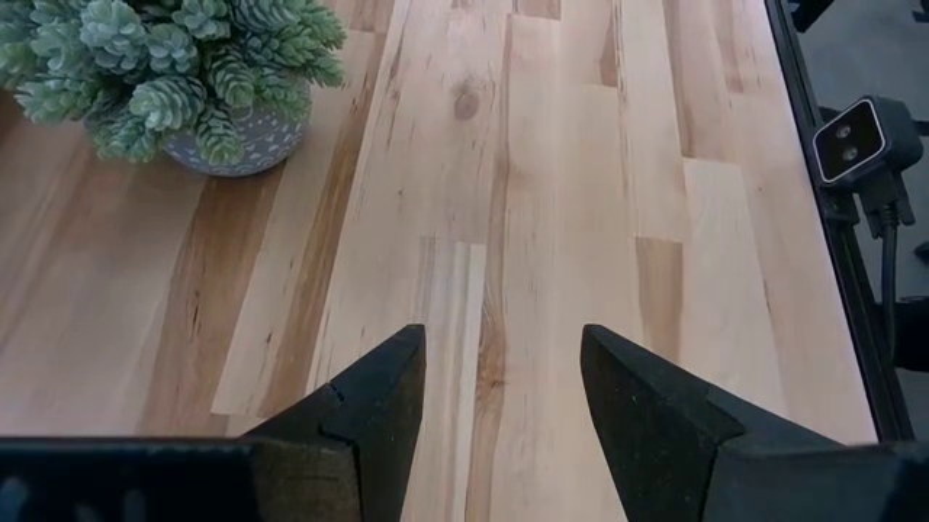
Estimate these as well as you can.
I need to move sideways to line up with the plant at x=147, y=67, and the move is 14.1 cm to the left.
The remaining forward travel before the fingers are even with the plant at x=147, y=67 is 10.8 cm.
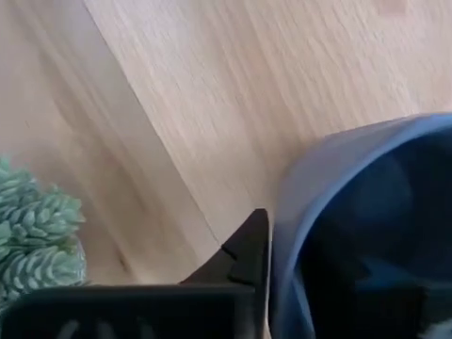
I need to move sideways to line up with the plant at x=14, y=220, and the move is 10.4 cm to the left.
The remaining forward travel before the fingers are even with the plant at x=14, y=220 is 0.7 cm.
